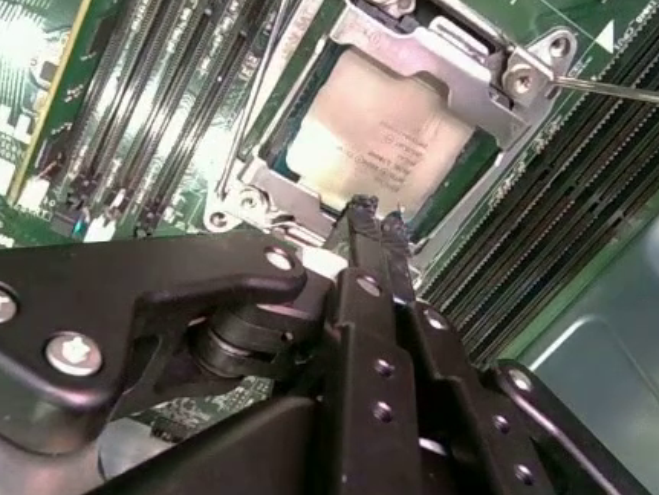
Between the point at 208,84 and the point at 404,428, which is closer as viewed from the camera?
the point at 404,428

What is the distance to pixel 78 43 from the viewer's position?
0.448ft

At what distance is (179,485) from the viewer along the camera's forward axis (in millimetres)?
64

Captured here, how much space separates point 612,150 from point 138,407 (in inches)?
6.00

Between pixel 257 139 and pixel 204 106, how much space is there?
17 millimetres

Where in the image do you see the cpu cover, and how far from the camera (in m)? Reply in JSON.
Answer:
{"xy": [435, 34], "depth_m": 0.159}

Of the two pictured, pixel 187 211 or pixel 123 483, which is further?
pixel 187 211

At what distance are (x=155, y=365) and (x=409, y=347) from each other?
4.8 centimetres

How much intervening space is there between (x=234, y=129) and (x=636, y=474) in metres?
0.14

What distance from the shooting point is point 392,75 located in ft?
0.54

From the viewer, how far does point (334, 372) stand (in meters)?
0.09

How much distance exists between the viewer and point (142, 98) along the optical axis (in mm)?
169

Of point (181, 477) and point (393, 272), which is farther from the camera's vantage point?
point (393, 272)

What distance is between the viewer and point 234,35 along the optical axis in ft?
0.53

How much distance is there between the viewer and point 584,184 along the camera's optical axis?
18.6cm

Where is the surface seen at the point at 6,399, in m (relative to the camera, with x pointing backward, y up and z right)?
(-0.064, -0.017, -0.035)

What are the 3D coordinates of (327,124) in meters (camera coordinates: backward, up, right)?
(-0.170, 0.034, -0.001)

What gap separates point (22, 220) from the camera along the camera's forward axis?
0.19 meters
